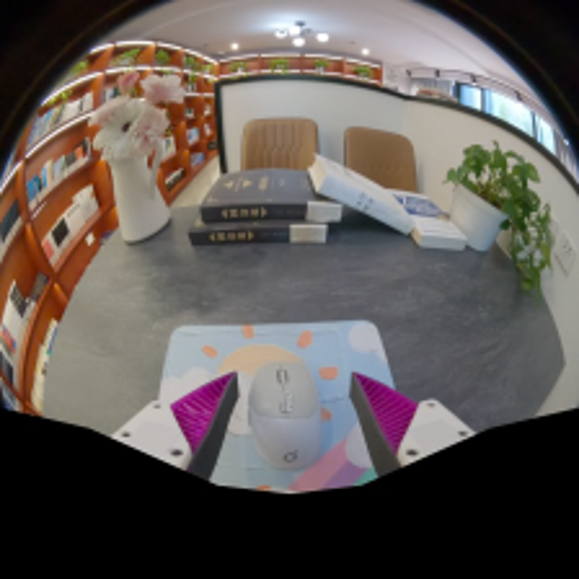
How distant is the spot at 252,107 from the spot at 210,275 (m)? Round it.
Roughly 1.20m in a straight line.

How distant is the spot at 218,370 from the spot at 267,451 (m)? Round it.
Roughly 0.10m in a straight line.

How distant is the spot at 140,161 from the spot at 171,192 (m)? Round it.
Roughly 2.38m in a straight line.

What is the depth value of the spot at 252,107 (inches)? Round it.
Roughly 38in from the viewpoint.

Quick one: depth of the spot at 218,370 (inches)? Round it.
9in or so.

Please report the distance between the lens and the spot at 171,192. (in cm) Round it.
Its depth is about 221cm.

